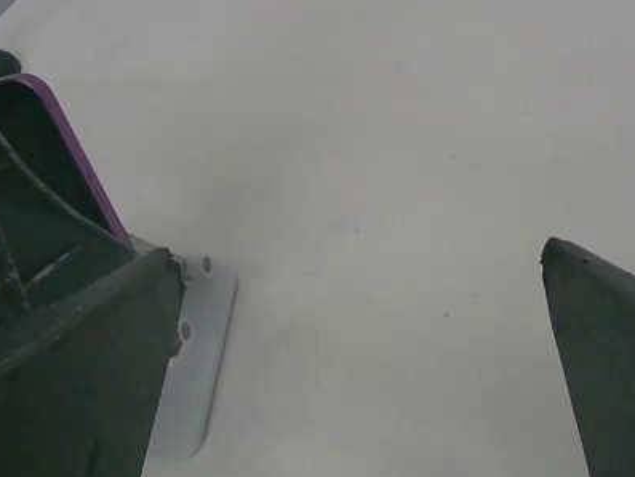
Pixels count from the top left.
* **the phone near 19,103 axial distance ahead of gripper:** 10.4 centimetres.
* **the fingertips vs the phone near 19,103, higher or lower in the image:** Lower.
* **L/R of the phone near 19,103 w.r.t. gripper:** Left.
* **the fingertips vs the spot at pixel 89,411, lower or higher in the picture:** Higher.
